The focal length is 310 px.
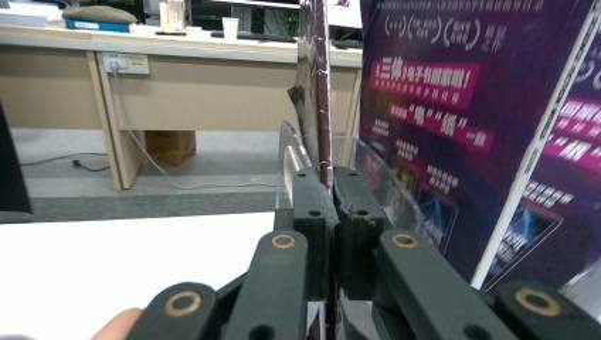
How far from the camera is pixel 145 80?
1.33 metres

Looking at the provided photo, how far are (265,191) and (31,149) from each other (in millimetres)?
1422

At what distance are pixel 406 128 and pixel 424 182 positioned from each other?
0.143ft

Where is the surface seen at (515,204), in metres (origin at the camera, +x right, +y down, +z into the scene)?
(0.104, 0.017, 0.147)

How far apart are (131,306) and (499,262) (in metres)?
0.30

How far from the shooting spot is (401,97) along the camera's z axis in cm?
23.1

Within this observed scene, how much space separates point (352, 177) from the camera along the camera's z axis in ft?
0.35

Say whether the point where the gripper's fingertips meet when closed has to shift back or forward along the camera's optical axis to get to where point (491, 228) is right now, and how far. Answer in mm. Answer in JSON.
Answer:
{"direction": "forward", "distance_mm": 44}

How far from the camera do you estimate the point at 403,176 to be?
23.8cm

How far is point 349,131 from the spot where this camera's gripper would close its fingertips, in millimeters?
1600

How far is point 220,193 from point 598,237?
1549 mm

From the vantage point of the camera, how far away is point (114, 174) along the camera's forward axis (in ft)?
4.92

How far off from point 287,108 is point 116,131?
799mm

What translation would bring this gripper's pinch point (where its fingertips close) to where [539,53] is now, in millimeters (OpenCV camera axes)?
(87, -55, 9)

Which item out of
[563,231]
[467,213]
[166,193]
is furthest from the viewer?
[166,193]

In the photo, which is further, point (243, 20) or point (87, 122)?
point (243, 20)

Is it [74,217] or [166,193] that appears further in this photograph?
[166,193]

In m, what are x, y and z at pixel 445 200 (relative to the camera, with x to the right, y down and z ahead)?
(0.090, 0.019, 0.190)

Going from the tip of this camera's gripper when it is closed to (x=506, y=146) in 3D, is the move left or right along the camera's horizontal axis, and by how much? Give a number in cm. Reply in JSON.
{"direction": "right", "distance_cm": 8.7}

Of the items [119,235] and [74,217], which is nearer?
[119,235]

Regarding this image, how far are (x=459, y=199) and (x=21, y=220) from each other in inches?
61.01

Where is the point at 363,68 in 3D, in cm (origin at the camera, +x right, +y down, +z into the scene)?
(5.9, -9.5, 28.6)

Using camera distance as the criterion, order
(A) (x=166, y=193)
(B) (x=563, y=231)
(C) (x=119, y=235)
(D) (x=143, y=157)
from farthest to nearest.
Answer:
(D) (x=143, y=157)
(A) (x=166, y=193)
(C) (x=119, y=235)
(B) (x=563, y=231)

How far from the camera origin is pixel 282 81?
1.45 m

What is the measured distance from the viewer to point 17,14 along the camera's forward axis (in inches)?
46.93

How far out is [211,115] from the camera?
1469mm

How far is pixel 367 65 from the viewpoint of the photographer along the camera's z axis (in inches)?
10.98
